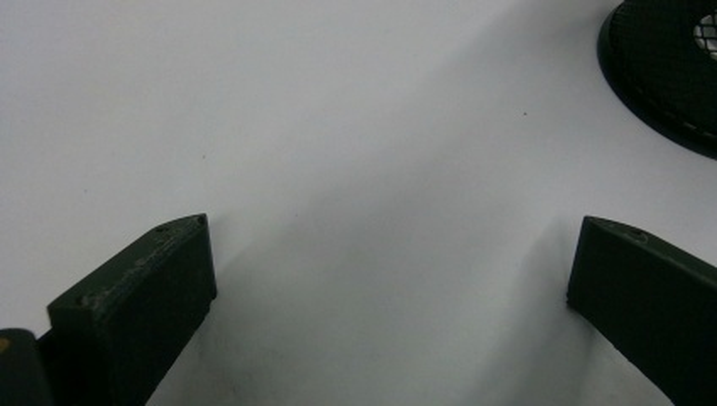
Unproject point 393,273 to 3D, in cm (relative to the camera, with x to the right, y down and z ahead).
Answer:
(0.9, 1.9, 10.1)

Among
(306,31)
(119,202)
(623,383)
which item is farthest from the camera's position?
(306,31)

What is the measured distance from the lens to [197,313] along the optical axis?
0.257ft

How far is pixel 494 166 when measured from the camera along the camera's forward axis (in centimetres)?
11.6

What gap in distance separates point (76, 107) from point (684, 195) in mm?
203

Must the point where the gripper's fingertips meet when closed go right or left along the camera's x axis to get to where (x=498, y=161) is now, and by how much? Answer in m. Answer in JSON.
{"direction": "right", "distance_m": 0.035}

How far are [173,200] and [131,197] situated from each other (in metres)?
0.01

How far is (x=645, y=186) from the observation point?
0.366ft

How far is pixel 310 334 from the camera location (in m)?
0.10

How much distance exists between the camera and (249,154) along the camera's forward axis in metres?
0.12

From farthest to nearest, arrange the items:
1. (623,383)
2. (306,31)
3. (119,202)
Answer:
(306,31) > (119,202) > (623,383)

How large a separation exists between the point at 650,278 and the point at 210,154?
0.389 feet

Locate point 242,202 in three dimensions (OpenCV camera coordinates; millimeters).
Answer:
(-35, 0, 112)

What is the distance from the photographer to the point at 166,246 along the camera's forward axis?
0.227 feet

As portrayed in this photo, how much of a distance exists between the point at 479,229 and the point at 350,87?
6.7 centimetres

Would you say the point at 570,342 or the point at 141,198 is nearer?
the point at 570,342

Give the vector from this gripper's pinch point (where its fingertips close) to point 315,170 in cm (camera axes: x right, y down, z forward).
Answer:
(-2.3, -1.8, 0.3)

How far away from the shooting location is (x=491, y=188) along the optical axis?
0.369 ft

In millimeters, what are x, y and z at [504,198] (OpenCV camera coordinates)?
(44, -1, 111)

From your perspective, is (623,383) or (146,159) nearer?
(623,383)

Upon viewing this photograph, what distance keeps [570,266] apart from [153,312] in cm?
10.2

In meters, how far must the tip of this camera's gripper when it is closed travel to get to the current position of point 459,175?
0.03

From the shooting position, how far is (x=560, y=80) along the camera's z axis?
0.13 metres

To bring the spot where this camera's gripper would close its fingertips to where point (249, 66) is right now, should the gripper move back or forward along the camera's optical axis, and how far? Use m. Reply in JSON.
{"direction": "forward", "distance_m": 0.024}

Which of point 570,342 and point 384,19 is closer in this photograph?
point 570,342

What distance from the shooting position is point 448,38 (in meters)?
0.14

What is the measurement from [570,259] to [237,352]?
9.3 centimetres
